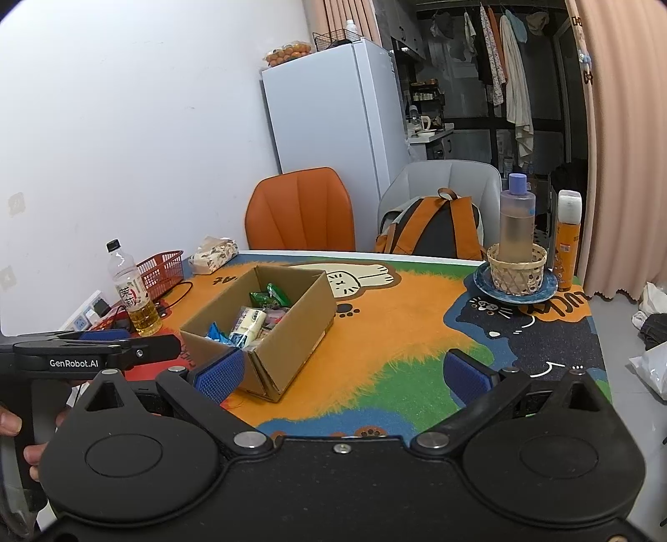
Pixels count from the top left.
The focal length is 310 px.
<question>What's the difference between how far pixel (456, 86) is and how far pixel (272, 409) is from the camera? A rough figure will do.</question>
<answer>236 cm</answer>
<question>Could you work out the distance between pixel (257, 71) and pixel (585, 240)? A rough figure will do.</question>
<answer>194 cm</answer>
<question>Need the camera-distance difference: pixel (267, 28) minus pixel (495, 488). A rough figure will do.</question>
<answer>120 cm</answer>
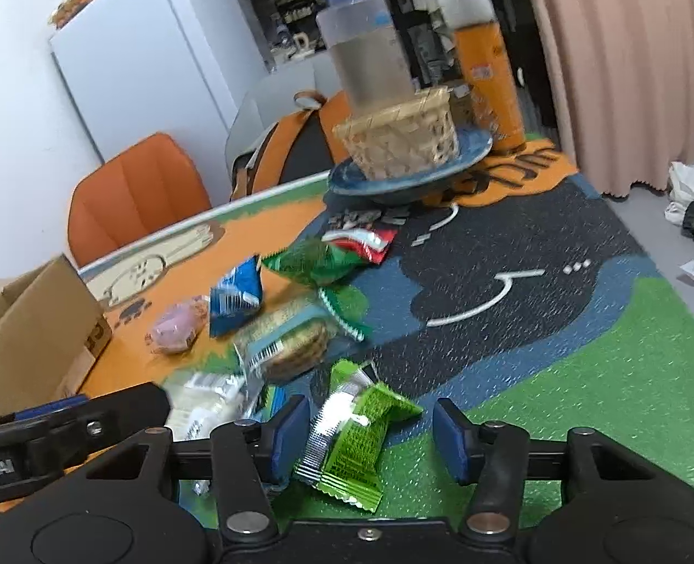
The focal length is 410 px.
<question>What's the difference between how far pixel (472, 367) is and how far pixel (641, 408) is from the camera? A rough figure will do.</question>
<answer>6 cm</answer>
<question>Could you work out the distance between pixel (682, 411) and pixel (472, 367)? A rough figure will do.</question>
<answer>10 cm</answer>
